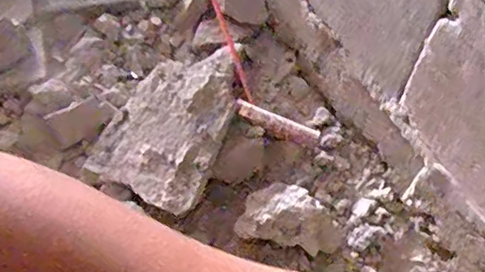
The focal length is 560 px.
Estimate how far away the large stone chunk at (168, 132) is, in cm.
73.7
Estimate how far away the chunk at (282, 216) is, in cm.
70.0
